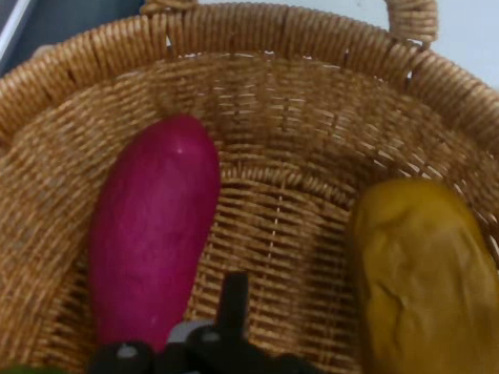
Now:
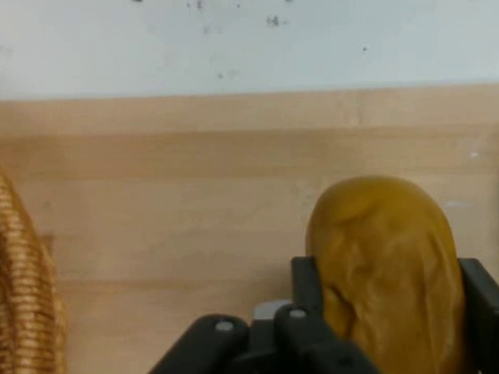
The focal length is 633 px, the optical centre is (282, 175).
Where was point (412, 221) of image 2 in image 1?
moved
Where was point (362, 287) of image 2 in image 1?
moved
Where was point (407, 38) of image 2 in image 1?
out of view
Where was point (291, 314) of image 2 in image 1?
on the gripper
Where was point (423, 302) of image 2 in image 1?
moved
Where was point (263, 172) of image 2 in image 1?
out of view
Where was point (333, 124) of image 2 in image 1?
out of view
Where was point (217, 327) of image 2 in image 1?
on the gripper
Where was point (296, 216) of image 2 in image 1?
out of view
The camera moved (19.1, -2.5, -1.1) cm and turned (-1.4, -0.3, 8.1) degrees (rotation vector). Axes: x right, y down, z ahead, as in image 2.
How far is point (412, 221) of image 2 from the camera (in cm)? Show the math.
Match in image 1: it moved, so can't triangulate
Estimated depth ≈ 17.5 cm
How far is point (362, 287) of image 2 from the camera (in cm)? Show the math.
Match in image 1: it moved, so can't triangulate
Estimated depth ≈ 16.2 cm
